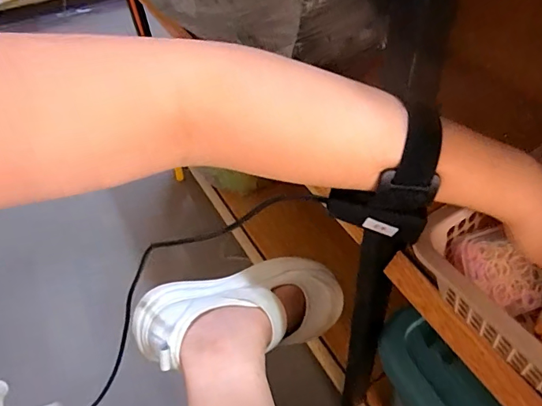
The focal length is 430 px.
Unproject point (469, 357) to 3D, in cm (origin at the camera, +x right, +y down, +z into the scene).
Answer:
(16.8, 13.1, 34.8)

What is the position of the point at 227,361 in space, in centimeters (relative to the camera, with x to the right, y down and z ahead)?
(-3.7, 14.1, 38.4)

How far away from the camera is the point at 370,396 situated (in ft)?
2.346

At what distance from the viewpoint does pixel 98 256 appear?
3.968 feet

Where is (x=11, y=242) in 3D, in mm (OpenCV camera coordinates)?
(-671, 104, 1192)

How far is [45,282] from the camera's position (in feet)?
3.890

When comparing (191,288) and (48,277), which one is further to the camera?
(48,277)

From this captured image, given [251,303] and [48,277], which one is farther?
[48,277]

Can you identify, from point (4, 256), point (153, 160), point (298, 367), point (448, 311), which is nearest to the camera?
point (153, 160)

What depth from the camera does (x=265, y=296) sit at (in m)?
0.465

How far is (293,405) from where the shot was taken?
83.3 cm

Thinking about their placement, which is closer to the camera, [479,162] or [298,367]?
[479,162]

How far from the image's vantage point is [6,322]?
1147 mm

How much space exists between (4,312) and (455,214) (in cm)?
118.7

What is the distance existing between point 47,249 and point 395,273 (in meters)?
1.063

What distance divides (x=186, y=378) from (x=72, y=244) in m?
0.932

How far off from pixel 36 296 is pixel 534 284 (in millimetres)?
1185

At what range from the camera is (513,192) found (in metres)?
0.239

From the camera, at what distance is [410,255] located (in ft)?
1.283

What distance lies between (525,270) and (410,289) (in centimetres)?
10.0

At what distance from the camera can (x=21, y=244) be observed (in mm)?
1193

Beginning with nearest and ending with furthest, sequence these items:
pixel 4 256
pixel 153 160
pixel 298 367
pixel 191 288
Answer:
pixel 153 160, pixel 191 288, pixel 298 367, pixel 4 256

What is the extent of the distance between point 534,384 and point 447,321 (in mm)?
80
